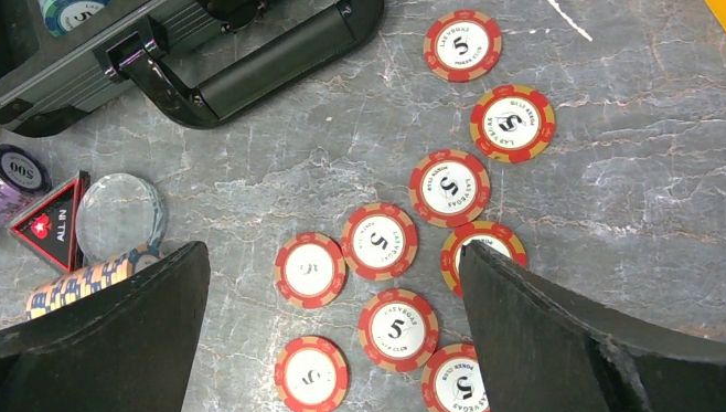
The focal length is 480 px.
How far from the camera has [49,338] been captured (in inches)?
2.87

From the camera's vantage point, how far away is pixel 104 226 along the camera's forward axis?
285 mm

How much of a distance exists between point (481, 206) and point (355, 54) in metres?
0.11

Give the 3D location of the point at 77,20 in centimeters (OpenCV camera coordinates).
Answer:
(-15.1, -9.8, 24.2)

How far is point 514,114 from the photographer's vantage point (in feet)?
0.79

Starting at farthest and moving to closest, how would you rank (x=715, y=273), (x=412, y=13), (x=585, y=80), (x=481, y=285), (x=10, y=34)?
1. (x=10, y=34)
2. (x=412, y=13)
3. (x=585, y=80)
4. (x=715, y=273)
5. (x=481, y=285)

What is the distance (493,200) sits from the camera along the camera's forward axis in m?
0.24

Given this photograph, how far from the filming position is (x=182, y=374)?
0.400ft

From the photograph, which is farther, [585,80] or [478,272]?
[585,80]

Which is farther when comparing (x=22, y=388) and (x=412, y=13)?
(x=412, y=13)

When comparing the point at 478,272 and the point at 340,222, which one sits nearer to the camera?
the point at 478,272

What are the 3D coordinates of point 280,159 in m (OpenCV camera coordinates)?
(-0.047, -0.026, 0.269)

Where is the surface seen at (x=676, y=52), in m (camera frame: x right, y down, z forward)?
(0.148, -0.072, 0.229)

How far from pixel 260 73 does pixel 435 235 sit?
0.417ft

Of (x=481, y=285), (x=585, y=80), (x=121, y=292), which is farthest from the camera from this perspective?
(x=585, y=80)

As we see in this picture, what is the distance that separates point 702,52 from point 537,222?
0.11 m

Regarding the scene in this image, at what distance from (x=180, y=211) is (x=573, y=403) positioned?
246 mm

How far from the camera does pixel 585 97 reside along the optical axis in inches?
9.29

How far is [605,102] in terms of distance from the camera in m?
0.23

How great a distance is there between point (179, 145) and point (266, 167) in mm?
61

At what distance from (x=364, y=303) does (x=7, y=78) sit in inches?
9.07

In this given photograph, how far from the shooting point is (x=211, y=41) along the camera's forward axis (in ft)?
0.95

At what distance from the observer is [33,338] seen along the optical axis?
0.236 ft
